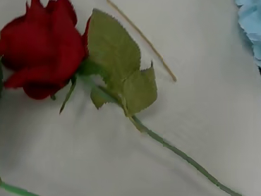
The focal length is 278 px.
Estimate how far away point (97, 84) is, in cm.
27.6
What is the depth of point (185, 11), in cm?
33.9
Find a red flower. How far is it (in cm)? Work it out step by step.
Location: (43, 45)
Opposite edges: (8, 87), (73, 9)
Size in pixels = √((73 - 8)² + (87 - 9)²) = 102 px
True size ≈ 8.3 cm
Depth = focal length · true size / size in pixels = 278 · 8.3 / 102 = 22.6 cm
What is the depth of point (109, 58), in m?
0.235
